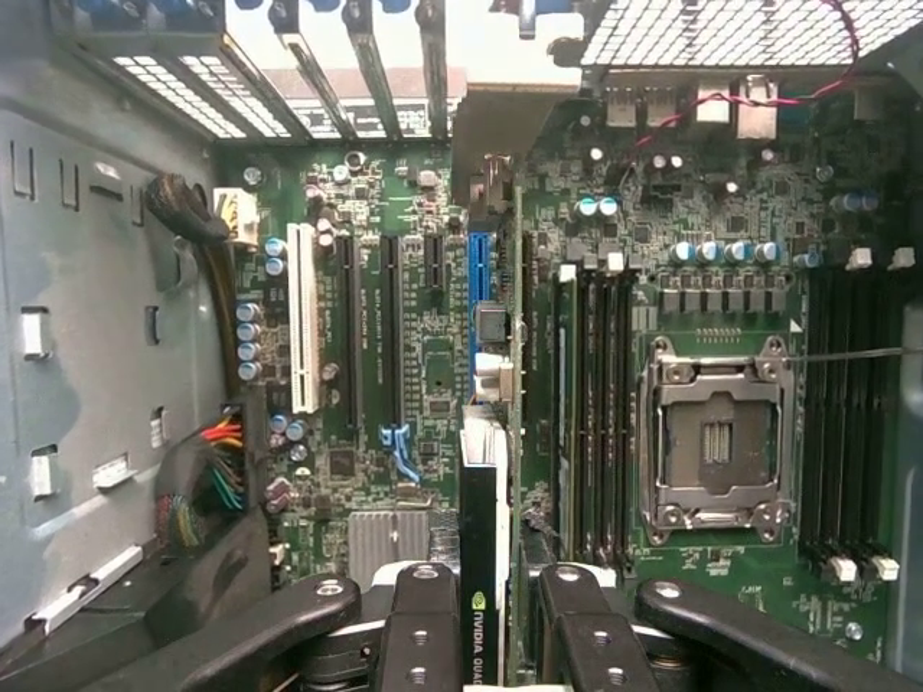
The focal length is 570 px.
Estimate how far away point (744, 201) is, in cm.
26.9
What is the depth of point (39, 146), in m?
0.15
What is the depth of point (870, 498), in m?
0.28
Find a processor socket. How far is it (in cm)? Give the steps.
Location: (716, 428)
Edges: (716, 358), (718, 529)
Size in the image = √((718 − 716)² + (529 − 358)²) = 171 px
Actual size ≈ 8.4 cm
Depth = focal length × actual size ÷ size in the image = 570 × 8.4 ÷ 171 = 28.0 cm
